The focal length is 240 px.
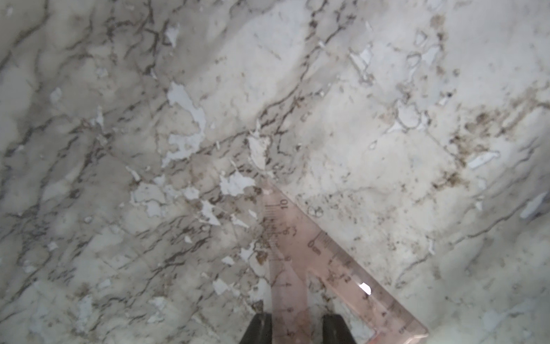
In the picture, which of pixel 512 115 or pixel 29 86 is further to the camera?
pixel 29 86

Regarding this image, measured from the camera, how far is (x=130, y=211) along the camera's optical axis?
0.324ft

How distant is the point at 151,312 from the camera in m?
0.10

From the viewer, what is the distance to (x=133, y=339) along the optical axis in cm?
10.3

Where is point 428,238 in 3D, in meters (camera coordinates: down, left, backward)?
(0.024, -0.059, -0.085)

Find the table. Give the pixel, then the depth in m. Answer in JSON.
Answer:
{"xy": [430, 158], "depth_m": 0.083}

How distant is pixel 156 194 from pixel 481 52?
0.13 metres

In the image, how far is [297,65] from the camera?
0.09m

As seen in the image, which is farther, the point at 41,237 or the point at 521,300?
the point at 41,237

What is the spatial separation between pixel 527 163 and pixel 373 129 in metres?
0.06

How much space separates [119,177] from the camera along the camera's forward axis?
9.8 centimetres

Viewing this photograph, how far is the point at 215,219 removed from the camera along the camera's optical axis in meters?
0.10

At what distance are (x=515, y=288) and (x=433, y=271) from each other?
3.3 cm

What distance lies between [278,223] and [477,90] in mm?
85

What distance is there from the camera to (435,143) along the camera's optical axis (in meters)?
0.08

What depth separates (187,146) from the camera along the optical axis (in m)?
0.09

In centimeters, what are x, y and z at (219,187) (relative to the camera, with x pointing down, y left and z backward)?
(0.6, 2.1, -9.4)

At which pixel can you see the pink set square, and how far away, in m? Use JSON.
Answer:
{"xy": [284, 231], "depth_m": 0.092}
